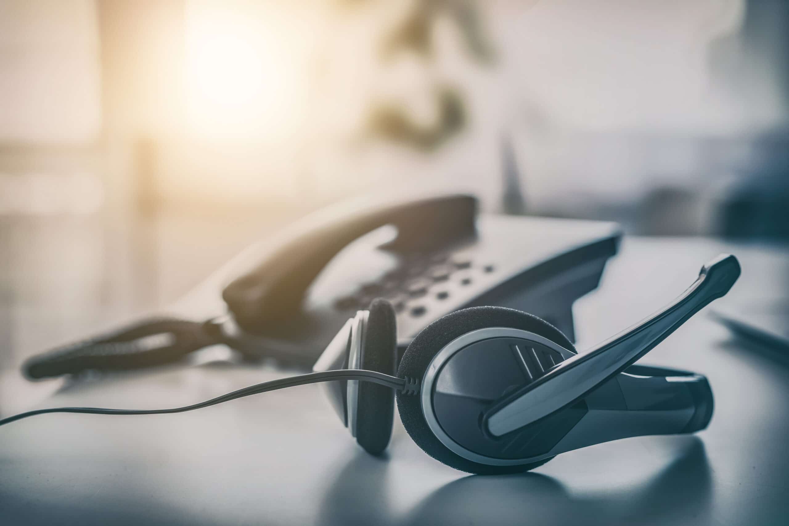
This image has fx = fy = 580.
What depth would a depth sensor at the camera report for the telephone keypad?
369 mm
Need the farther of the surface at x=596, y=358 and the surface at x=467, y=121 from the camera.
the surface at x=467, y=121
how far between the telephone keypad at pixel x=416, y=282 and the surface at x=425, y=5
267 mm
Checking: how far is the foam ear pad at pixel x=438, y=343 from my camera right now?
221 mm
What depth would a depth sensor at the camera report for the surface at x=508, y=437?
218 mm
